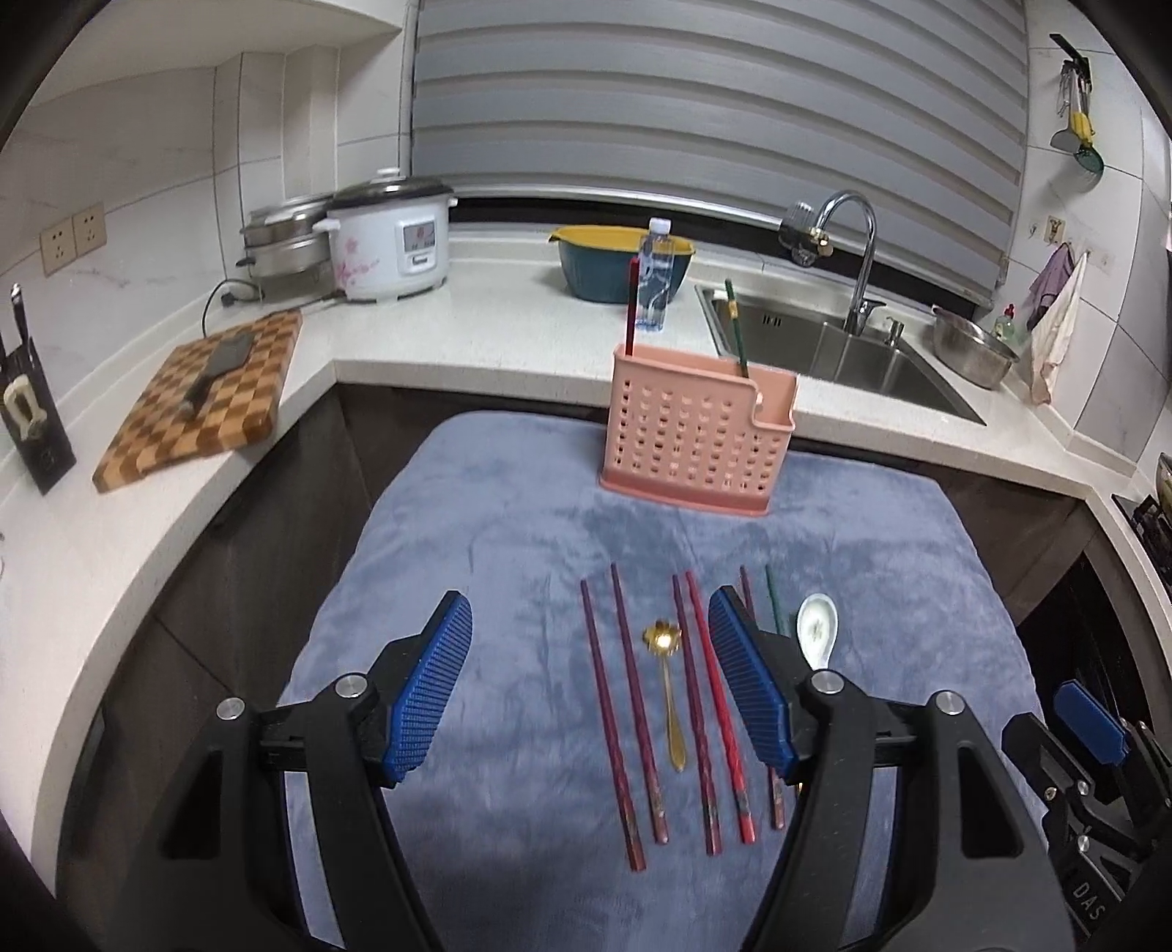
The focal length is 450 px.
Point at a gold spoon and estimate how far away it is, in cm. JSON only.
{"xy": [663, 638], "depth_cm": 32.5}
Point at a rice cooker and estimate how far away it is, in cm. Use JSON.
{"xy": [387, 242], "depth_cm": 66.3}
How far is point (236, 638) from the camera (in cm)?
41.5
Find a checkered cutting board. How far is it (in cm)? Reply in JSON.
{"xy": [205, 395], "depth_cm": 42.3}
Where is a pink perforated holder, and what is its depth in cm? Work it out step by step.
Location: (696, 433)
Endpoints: (609, 406), (785, 454)
Span in the image = √((785 - 609)² + (454 - 406)²) = 182 px
Actual span ≈ 18.5 cm
Depth = focal length · actual span / span in the image = 450 · 18.5 / 182 = 45.7 cm
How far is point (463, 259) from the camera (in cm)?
101.4
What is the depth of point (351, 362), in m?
0.571
